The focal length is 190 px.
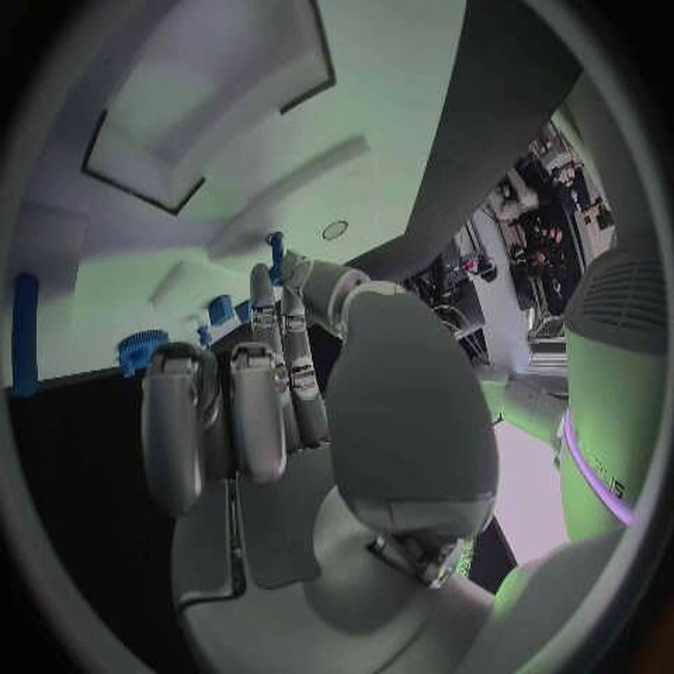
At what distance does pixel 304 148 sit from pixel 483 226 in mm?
2924

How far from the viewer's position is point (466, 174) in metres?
0.14

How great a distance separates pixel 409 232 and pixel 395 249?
1.84 inches

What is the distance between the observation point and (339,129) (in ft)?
0.23

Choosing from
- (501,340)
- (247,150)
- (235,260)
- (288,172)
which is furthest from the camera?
(501,340)

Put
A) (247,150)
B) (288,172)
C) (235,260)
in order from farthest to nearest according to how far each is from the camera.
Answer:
(235,260), (288,172), (247,150)

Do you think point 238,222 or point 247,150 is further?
point 238,222

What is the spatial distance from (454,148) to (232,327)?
327mm

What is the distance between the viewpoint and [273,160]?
71mm

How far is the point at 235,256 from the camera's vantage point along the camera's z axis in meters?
0.12

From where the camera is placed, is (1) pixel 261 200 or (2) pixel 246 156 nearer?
(2) pixel 246 156

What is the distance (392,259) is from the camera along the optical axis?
1.067 ft

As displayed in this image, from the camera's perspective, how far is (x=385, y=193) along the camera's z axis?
0.13 metres

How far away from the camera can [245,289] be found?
169 mm

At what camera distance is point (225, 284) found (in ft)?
0.47

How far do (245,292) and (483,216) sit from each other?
9.675ft

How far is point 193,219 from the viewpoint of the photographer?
75mm

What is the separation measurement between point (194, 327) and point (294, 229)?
16.9 cm

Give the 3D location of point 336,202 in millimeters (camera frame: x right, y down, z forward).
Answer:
(2, -72, 117)

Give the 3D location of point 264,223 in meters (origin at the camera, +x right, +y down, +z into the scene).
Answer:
(-0.041, -0.053, 0.102)

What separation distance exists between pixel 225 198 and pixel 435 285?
2.199 feet

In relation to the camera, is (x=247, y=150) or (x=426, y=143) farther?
(x=426, y=143)

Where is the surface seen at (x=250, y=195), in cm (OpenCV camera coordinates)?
(-4.3, -5.9, 8.4)
